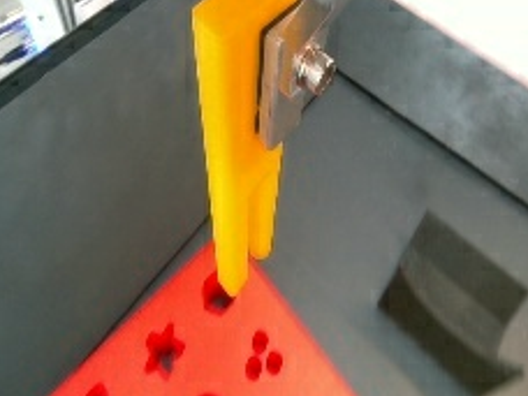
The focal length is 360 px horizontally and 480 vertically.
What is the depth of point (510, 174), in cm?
48.3
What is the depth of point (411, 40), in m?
0.54
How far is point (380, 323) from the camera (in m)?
0.41
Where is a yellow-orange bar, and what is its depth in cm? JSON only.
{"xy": [230, 24], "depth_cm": 11.0}
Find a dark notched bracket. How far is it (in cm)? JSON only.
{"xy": [452, 299], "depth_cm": 41.8}
